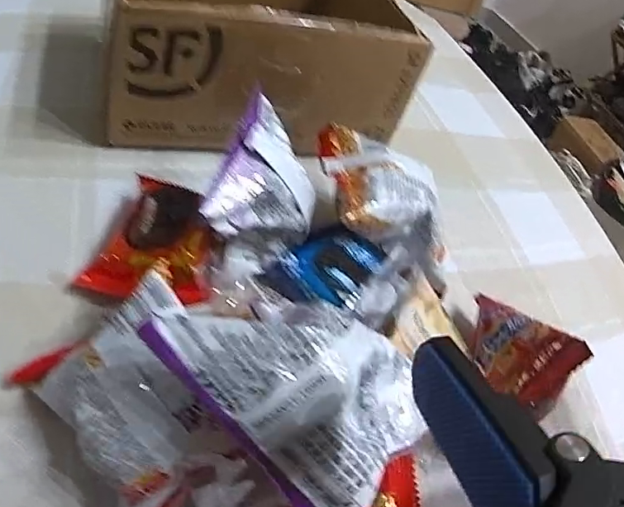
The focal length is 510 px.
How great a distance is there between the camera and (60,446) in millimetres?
186

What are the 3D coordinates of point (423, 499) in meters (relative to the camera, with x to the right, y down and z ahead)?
(0.060, 0.121, 0.227)

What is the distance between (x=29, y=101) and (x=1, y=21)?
5.70 inches

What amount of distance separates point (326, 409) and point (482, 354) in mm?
141

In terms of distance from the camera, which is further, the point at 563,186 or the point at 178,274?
the point at 563,186

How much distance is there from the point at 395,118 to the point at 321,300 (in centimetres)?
17.7

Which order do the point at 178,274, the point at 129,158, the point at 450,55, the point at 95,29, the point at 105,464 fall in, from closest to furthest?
the point at 105,464 < the point at 178,274 < the point at 129,158 < the point at 95,29 < the point at 450,55

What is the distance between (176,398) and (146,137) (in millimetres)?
202

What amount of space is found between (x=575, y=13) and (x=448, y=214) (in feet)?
8.250

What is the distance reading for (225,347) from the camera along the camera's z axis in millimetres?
153

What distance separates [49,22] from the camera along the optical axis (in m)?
0.387

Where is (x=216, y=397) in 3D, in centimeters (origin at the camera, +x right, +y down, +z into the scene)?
(-2.7, 4.4, 14.7)

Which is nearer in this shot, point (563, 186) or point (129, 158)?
point (129, 158)

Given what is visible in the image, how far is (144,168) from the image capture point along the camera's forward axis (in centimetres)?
30.4

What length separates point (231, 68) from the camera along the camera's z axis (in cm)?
29.4

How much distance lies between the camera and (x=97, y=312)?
9.15 inches

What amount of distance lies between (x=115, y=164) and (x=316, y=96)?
14.0cm

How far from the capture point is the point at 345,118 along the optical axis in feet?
1.155

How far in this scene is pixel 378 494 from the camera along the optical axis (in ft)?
0.503

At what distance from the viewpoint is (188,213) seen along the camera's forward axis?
0.248 metres

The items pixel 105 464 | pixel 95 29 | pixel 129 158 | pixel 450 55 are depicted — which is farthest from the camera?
pixel 450 55

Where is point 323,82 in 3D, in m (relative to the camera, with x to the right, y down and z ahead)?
(0.010, -0.112, 0.322)
